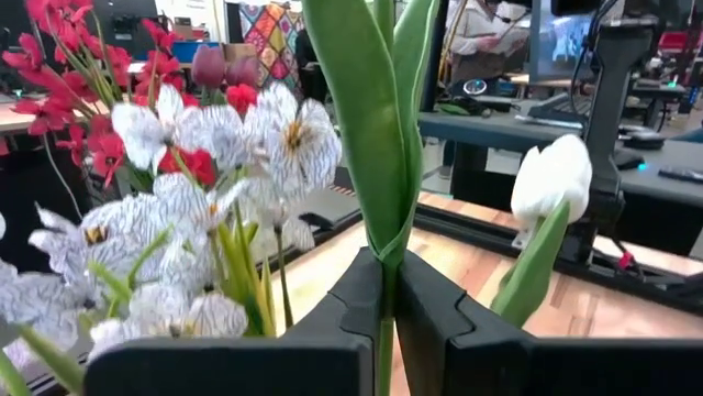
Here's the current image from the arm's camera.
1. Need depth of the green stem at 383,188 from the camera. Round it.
0.09 m
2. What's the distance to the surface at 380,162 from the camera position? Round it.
0.09 m
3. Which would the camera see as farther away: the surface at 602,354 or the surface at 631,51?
The surface at 631,51
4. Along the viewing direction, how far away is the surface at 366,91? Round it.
0.09 m
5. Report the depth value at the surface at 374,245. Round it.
0.10 m
